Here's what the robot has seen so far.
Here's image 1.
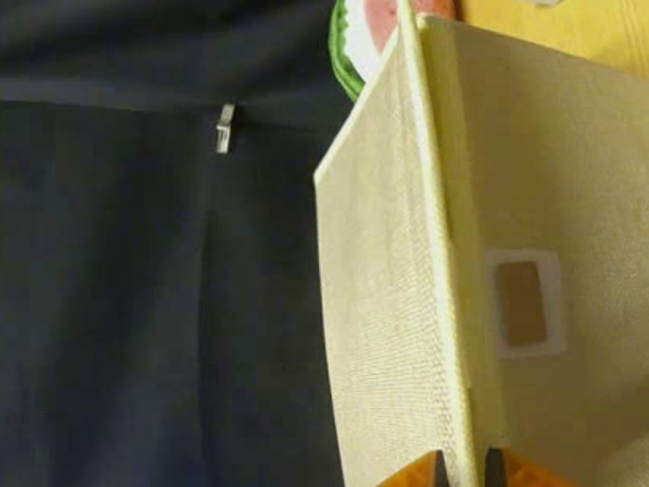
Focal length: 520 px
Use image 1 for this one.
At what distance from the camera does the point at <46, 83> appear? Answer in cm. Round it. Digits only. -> 100
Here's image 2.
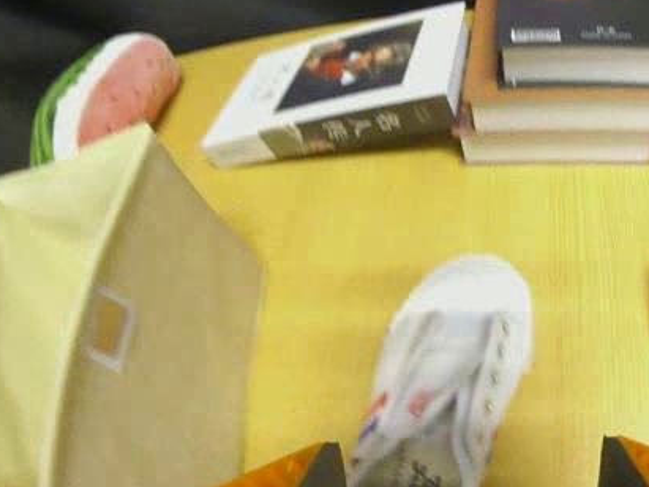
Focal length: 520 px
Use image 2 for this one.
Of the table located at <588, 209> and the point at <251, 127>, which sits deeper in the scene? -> point at <251, 127>
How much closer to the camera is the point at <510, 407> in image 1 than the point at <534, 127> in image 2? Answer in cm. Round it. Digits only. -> 22
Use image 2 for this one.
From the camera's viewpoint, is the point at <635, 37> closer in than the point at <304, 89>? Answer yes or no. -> yes
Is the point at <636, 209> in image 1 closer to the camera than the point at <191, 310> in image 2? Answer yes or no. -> yes
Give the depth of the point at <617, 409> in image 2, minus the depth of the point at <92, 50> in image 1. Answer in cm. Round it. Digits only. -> -66
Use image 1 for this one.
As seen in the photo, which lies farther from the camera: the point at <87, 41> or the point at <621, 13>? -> point at <87, 41>
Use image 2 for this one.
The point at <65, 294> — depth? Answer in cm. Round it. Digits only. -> 43
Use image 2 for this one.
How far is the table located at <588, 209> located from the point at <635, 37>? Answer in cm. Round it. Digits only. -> 16
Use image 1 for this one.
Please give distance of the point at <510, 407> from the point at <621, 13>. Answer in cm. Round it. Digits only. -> 32
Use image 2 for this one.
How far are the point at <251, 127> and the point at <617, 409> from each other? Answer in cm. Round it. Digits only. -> 41
